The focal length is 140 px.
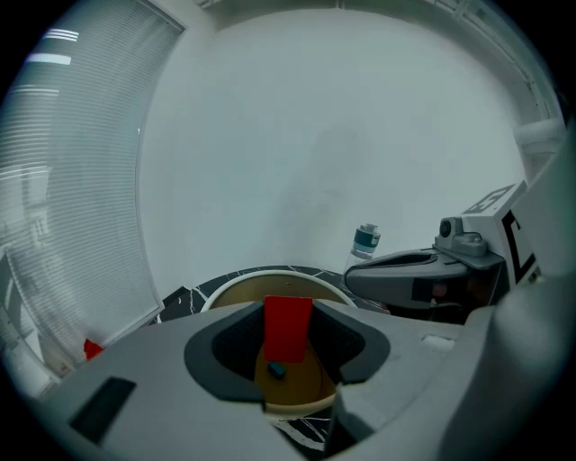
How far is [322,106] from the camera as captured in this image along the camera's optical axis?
517mm

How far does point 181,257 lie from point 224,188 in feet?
2.448

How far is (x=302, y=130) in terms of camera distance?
567 mm

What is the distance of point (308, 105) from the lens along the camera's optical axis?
1.739ft

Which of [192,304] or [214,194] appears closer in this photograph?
[192,304]

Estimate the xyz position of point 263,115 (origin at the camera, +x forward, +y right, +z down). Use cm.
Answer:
(58.6, -13.0, -60.8)

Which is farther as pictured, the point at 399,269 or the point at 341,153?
the point at 341,153

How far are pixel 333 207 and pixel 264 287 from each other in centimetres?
52.7

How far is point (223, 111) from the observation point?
2.029ft

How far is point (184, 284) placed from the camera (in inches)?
40.76

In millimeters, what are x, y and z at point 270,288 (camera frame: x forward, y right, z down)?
(210, -28, 95)

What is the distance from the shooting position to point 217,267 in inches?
34.55

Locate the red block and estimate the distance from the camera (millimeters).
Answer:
(289, 325), 96 millimeters

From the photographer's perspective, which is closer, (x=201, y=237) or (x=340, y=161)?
(x=340, y=161)

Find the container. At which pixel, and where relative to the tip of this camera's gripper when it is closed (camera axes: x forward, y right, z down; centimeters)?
(236, 289), offset (6.7, -8.1, 3.0)

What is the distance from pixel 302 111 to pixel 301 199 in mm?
452

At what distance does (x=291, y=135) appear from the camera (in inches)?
23.01

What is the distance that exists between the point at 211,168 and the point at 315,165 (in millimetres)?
603

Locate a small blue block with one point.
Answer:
(277,368)

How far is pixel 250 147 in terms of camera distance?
64.0cm
